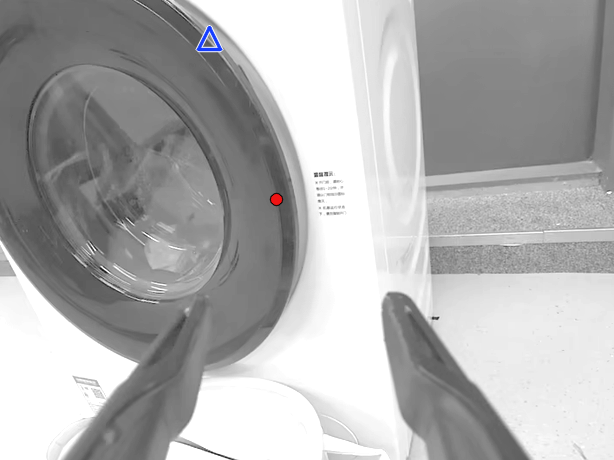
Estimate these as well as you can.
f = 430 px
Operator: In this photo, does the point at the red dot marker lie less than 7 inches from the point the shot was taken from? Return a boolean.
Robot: False
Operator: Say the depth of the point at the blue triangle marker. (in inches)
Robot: About 15.1 inches
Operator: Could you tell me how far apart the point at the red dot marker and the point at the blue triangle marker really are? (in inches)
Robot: About 6.1 inches
